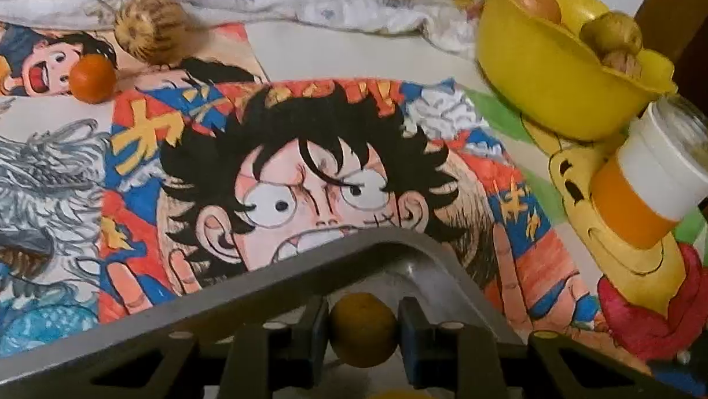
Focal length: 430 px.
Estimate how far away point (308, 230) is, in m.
0.23
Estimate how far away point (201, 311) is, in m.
0.17
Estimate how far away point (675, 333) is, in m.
0.26
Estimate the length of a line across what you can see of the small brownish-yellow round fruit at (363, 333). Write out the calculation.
Real size: about 2.7 cm
Edges: (363, 292), (363, 367)
Apparent size = 367 - 292 = 75 px
